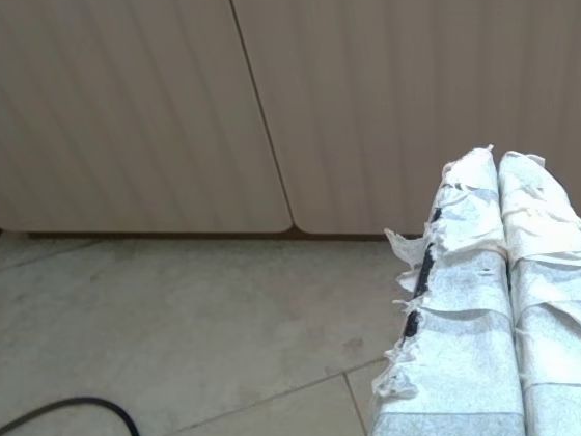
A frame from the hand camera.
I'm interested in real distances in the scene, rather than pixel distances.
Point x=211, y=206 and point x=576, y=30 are 519 mm apart.
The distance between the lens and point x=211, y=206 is 941 mm.
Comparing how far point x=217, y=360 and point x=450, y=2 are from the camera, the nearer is point x=450, y=2.
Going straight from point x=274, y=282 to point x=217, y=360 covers 132 mm.
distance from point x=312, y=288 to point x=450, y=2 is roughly 451 mm
